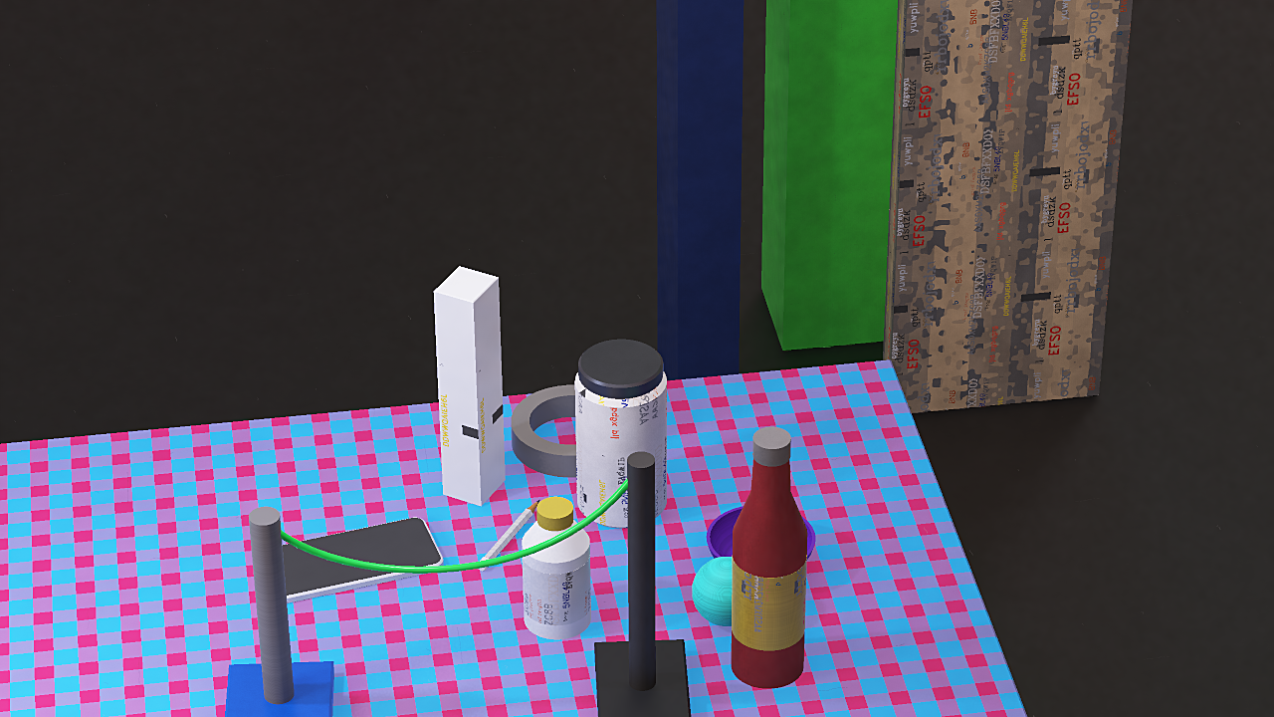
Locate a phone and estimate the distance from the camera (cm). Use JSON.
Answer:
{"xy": [362, 546], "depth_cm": 297.8}

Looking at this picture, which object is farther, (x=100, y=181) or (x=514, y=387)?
(x=100, y=181)

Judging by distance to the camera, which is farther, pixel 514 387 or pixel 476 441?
pixel 514 387

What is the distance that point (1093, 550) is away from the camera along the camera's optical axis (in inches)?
171.36

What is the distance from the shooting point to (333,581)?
293.8cm

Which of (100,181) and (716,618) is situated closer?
(716,618)

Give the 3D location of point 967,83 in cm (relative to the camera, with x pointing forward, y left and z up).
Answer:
(431.6, -41.2, 34.3)

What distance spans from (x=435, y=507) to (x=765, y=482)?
41.4 centimetres

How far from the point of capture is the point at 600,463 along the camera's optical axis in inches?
116.84

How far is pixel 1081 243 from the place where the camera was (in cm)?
448.0

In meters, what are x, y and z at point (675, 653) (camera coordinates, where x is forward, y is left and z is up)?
(2.845, -0.031, -0.242)

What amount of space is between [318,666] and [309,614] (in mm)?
89

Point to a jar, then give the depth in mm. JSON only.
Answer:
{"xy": [618, 423], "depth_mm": 2939}

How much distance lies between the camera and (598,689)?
2.809 meters

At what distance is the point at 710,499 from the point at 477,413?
8.85 inches

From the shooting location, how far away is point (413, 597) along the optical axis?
293.3 centimetres

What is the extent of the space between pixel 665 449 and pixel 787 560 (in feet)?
0.861

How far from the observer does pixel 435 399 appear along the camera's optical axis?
4630 millimetres

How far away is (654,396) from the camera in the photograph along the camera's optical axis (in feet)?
9.646
